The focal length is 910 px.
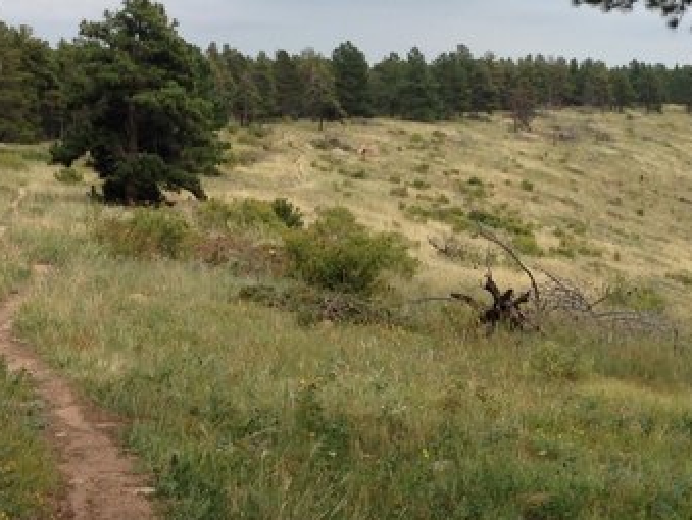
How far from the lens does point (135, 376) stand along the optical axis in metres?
8.91

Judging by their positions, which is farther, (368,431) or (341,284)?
(341,284)

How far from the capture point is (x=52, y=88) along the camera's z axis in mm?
60067

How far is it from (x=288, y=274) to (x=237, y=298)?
3839 millimetres

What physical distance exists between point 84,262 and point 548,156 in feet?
208

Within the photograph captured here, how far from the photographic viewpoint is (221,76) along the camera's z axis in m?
72.3

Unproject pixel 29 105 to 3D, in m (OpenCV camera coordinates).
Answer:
(-19.33, -9.58, 58.74)

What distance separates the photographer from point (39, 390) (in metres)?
8.69

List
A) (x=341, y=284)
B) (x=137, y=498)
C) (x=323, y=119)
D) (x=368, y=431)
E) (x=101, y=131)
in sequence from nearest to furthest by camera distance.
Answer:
(x=137, y=498) < (x=368, y=431) < (x=341, y=284) < (x=101, y=131) < (x=323, y=119)

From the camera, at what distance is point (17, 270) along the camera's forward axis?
15023 millimetres

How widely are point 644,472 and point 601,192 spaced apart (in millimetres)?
60759

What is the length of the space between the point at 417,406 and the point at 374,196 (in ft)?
116

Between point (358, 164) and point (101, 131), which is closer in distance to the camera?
point (101, 131)

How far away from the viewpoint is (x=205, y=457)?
6.61 metres

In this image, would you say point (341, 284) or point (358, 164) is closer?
point (341, 284)

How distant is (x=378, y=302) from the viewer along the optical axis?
593 inches

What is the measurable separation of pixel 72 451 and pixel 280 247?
13.2 m

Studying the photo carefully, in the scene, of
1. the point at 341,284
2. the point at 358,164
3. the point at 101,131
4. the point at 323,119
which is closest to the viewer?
the point at 341,284

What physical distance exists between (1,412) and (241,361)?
296 cm

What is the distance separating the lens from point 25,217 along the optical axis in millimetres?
22126

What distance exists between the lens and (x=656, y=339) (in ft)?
48.6

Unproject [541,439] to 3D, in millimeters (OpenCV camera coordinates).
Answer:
(1710, 1561, 7705)

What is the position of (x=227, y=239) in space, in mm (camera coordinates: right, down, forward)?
(-2620, -455, 21006)
